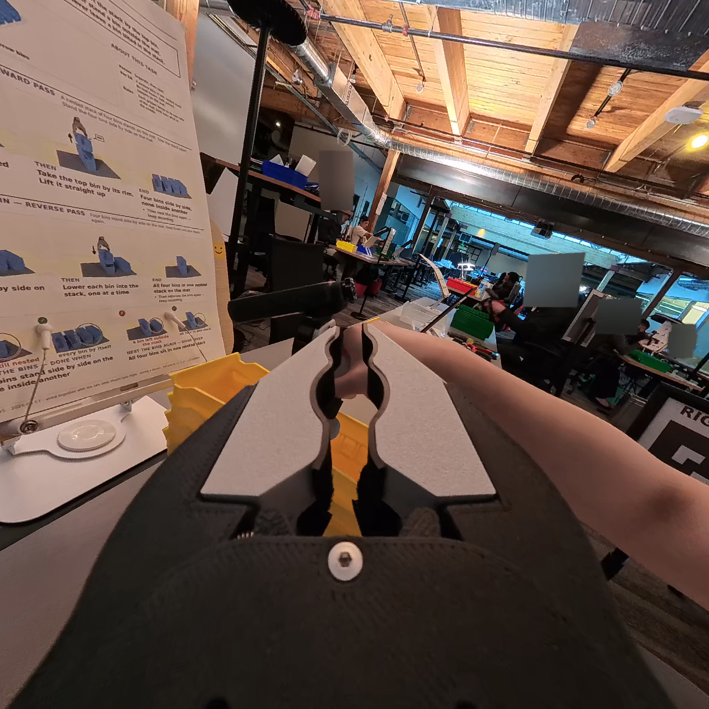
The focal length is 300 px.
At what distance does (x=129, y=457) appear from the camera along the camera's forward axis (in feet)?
1.381

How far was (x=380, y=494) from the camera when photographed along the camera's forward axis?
7.7 centimetres

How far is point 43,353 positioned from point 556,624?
1.319ft

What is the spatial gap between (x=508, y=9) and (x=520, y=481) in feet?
9.778

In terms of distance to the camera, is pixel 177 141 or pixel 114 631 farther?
pixel 177 141

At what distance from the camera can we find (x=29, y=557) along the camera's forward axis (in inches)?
11.59

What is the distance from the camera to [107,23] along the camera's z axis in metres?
0.307

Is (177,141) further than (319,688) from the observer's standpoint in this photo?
Yes

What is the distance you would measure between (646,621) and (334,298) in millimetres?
2087

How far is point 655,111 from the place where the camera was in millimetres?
3609

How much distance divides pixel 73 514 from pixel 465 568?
46.9 cm

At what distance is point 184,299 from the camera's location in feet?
1.340

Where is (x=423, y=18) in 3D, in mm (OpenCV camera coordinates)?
(787, -3817, 3381)

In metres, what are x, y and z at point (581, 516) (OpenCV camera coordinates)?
(0.200, 0.142, 0.261)

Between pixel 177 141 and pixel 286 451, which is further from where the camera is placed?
pixel 177 141

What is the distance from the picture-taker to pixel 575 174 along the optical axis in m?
4.897

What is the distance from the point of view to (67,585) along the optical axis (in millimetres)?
286
